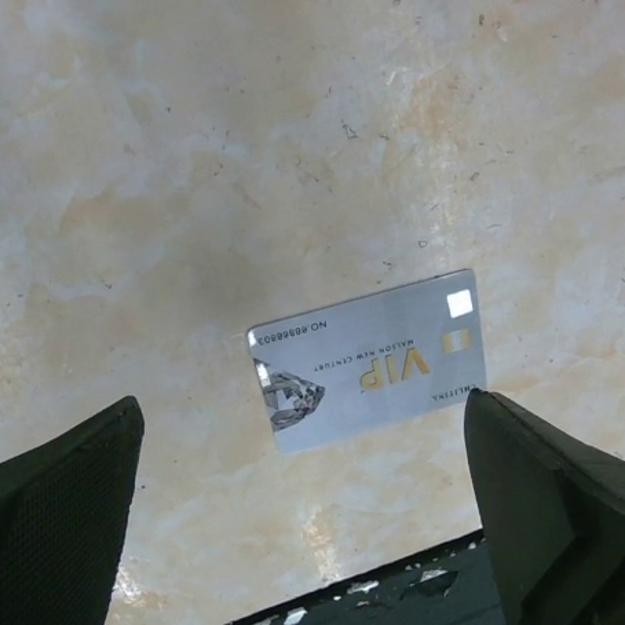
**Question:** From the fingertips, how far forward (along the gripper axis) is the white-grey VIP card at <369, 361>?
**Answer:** 53 millimeters in the pointing direction.

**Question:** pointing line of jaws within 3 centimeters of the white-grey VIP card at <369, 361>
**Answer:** no

